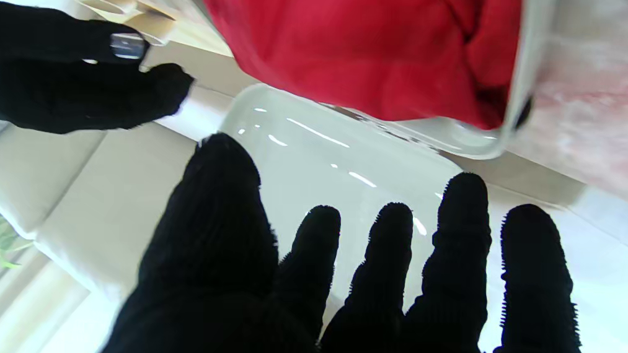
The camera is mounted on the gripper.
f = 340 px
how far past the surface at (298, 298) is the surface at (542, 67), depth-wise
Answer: around 10.7 centimetres
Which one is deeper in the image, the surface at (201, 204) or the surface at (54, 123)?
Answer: the surface at (54, 123)
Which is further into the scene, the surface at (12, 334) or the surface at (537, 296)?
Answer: the surface at (12, 334)
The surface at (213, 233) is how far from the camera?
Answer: around 6.7 centimetres
